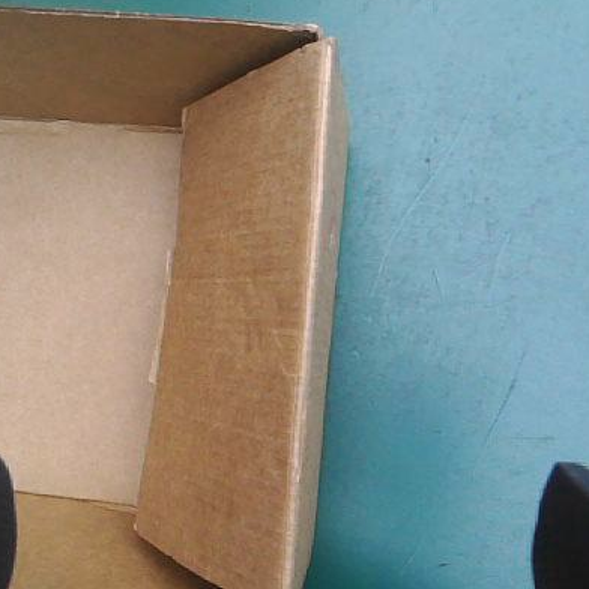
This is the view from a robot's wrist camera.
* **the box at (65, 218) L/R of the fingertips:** left
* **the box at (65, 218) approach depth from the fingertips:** 25 centimetres
